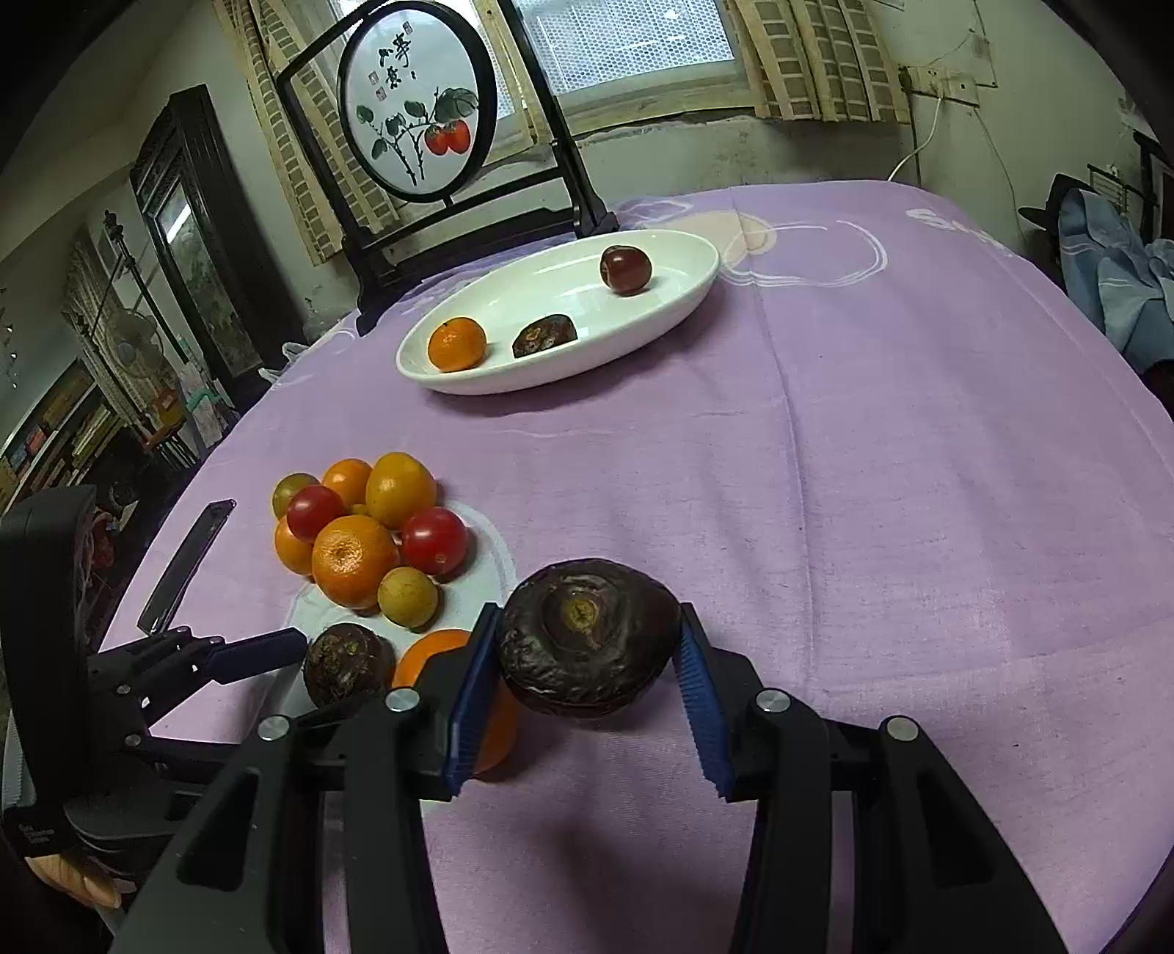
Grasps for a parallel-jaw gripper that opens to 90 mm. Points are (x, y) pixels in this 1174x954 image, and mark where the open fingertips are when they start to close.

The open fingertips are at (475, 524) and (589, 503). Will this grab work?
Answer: No

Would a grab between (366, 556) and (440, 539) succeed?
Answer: No

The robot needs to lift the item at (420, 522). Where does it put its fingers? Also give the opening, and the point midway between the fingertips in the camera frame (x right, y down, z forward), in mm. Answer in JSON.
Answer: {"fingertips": [[401, 563], [497, 550]], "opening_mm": 55, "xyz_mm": [-64, 25, 193]}

